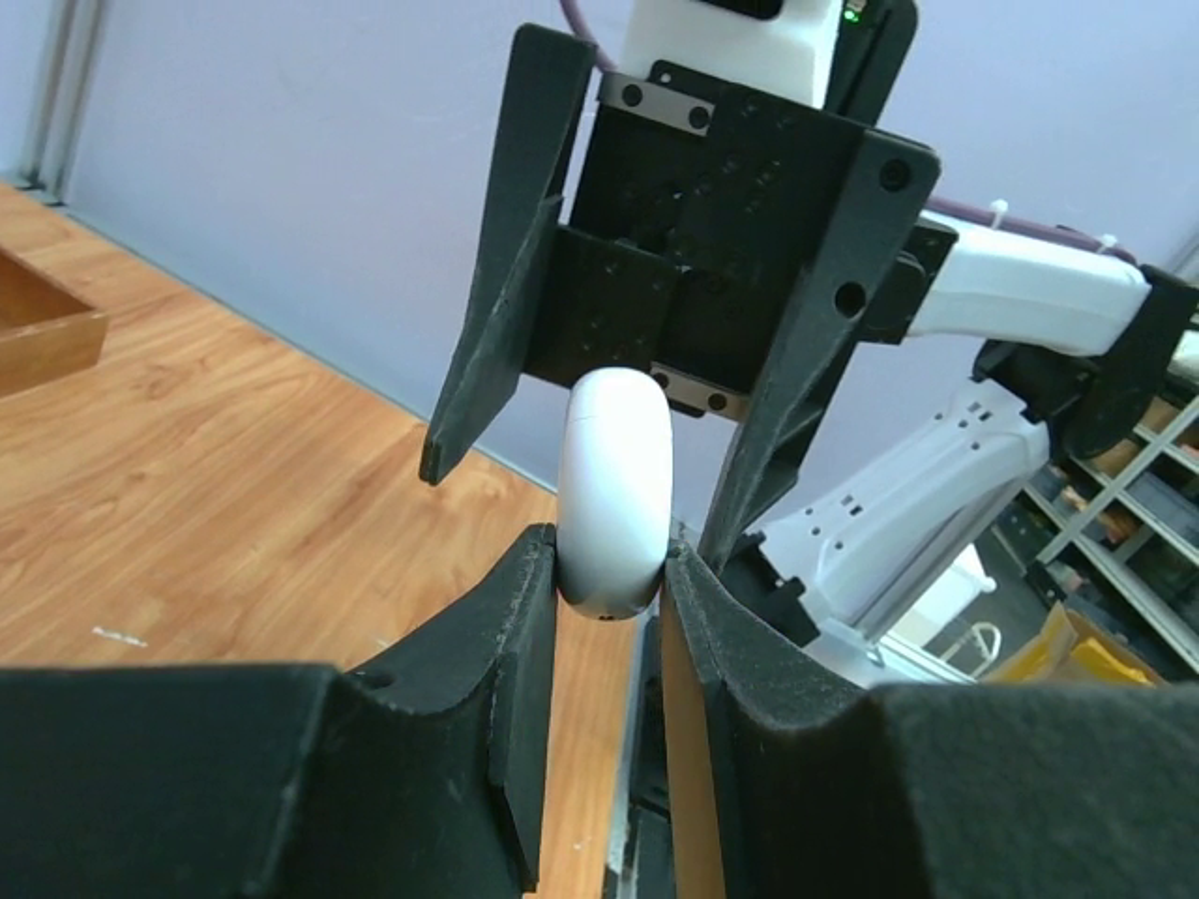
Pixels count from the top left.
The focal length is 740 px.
How wide should I open the fingers to get around the white earbud seen at x=619, y=467? A rough figure will do.
Around 0.02 m
how long is the white earbud seen at x=619, y=467
A rough figure will do.
Around 0.04 m
